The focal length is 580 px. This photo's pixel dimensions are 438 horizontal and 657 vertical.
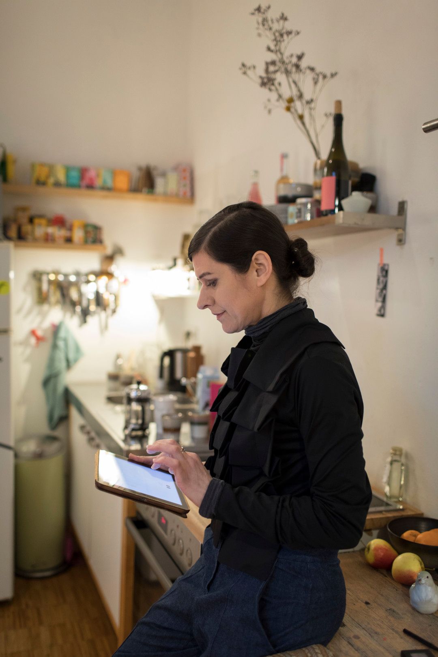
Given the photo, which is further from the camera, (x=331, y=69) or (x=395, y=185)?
(x=331, y=69)

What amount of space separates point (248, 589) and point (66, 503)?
2742 millimetres

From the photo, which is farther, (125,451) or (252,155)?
(252,155)

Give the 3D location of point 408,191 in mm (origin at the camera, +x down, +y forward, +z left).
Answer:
(-405, 1712, -560)

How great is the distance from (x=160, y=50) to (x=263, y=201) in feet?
5.17

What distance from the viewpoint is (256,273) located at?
3.75 feet

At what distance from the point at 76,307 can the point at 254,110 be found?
156cm

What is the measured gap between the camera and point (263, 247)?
3.75 ft

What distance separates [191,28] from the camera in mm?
3693

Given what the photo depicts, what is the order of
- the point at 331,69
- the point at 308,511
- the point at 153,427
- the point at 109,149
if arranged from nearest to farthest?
the point at 308,511
the point at 331,69
the point at 153,427
the point at 109,149

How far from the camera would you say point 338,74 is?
2.07 m

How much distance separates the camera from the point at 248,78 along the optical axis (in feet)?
9.44

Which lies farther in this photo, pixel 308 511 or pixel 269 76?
pixel 269 76

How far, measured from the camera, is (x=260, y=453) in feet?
3.51

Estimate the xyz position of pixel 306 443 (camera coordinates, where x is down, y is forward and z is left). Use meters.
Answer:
(0.20, 0.99, -0.15)

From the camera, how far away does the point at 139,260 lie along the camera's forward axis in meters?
3.71

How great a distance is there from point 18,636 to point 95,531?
540mm

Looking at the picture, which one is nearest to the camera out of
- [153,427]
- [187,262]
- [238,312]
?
[238,312]

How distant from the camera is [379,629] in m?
1.17

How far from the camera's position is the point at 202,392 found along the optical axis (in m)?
2.71

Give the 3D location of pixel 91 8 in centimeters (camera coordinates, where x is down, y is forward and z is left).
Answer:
(-194, 349, 77)

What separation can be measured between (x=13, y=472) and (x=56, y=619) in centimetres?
72

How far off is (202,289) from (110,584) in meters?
1.80
